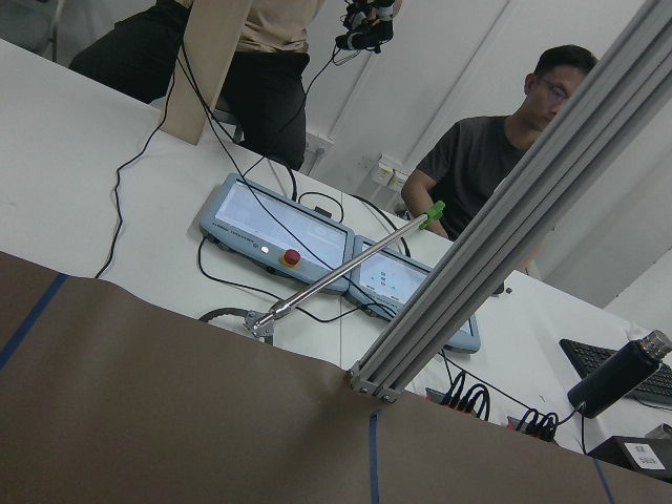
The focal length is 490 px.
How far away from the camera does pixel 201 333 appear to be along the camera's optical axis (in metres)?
0.58

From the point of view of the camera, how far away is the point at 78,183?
82.7 cm

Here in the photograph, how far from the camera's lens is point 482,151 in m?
1.64

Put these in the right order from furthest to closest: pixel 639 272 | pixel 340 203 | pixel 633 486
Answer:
1. pixel 639 272
2. pixel 340 203
3. pixel 633 486

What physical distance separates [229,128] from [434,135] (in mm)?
1391

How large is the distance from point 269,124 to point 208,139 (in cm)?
19.0

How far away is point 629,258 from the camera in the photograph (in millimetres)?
2193

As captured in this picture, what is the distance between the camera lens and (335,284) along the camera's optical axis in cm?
90.6

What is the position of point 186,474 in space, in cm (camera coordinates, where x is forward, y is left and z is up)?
(45.2, 13.9, -20.3)

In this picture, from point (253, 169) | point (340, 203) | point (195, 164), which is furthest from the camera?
point (340, 203)

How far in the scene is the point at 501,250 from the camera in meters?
0.49

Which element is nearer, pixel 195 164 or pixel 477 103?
pixel 195 164

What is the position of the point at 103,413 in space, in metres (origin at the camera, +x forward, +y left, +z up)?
(0.458, 0.219, -0.149)

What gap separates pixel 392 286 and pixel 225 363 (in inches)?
19.52

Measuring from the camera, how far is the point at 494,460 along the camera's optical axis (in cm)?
65.1

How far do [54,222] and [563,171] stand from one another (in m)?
0.70

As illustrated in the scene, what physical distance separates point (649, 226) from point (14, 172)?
92.49 inches

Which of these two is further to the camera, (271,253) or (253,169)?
(253,169)

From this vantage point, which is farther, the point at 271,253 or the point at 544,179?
the point at 271,253

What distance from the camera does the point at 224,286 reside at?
80.9 centimetres

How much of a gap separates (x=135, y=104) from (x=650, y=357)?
1191 millimetres

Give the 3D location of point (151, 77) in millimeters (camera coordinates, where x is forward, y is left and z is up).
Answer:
(1198, 454, 436)

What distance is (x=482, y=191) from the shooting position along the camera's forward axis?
1.67m
